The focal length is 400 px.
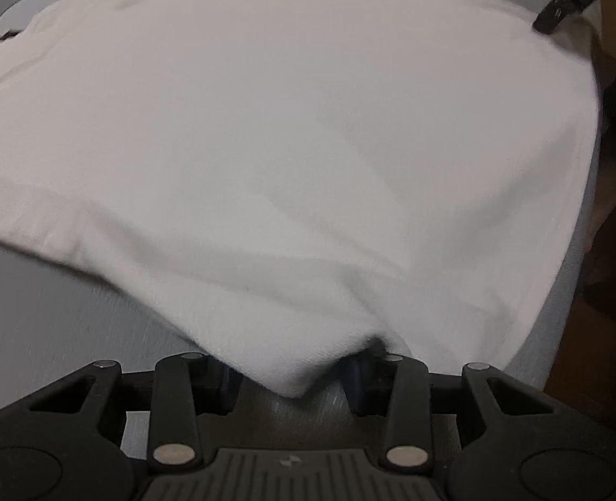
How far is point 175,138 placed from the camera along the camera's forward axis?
19.7cm

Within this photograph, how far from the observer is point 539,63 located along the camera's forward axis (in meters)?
0.236

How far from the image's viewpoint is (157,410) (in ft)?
0.244

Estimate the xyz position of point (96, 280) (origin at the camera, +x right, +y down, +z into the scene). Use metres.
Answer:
(-0.096, 0.014, 0.164)

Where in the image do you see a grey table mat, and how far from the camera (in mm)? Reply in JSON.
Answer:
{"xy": [37, 312], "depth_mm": 156}

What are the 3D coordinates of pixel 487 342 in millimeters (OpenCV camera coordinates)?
(73, 37, 147)

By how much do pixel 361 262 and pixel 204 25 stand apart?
0.205m

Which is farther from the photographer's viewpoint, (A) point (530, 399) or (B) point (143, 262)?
(B) point (143, 262)

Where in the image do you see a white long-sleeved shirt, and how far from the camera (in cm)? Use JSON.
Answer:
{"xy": [284, 109], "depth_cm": 20.5}

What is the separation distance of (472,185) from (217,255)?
124 millimetres

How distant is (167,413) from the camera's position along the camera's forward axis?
7.4 cm

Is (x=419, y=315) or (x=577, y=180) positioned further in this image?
(x=577, y=180)

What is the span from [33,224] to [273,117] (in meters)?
0.143

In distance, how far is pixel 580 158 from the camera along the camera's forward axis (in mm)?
195

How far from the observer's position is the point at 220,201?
17.9 cm

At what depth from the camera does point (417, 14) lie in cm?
25.6

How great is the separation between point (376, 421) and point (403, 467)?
8.7 centimetres

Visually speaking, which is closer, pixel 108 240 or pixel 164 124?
pixel 108 240

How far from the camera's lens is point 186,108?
20.7 centimetres
